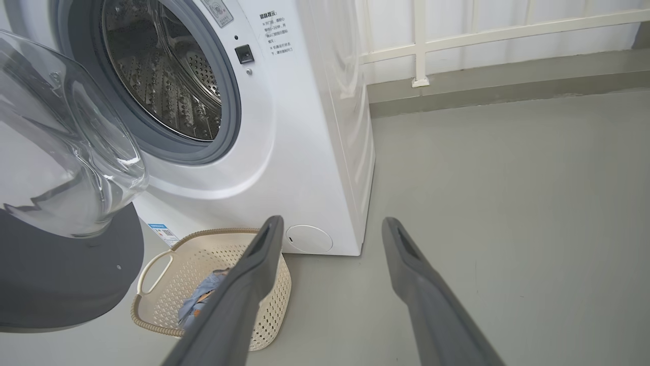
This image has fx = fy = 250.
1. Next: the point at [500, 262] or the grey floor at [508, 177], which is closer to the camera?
The point at [500, 262], it seems.
